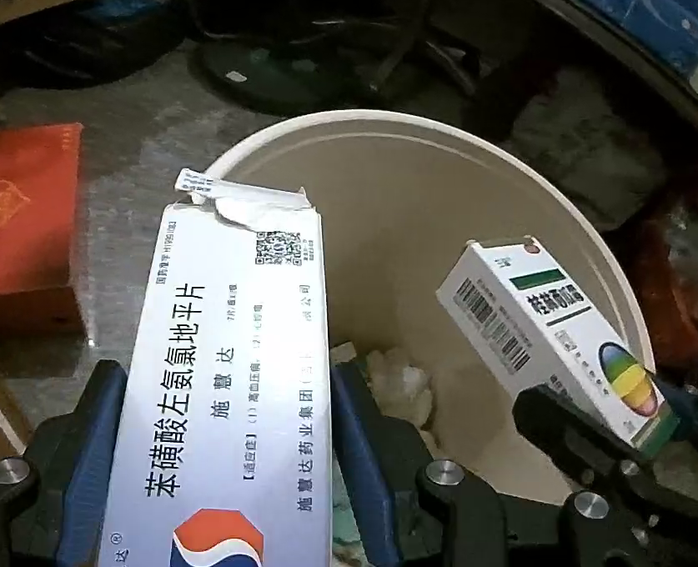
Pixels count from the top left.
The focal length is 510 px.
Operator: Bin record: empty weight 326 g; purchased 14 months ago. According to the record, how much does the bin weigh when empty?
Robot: 326 g
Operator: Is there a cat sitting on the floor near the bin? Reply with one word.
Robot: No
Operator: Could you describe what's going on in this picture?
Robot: Two sets of dark gripper jaws are holding printed medicine boxes over a round, cream-coloured bin with some crumpled scraps inside. The box on the left is pale with Chinese text and a torn top, while the smaller one on the right has a barcode and a colourful oval. A red box sits on the grey floor to the left.
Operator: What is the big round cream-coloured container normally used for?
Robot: Holding rubbish
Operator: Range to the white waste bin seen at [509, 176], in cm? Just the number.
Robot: 31.4
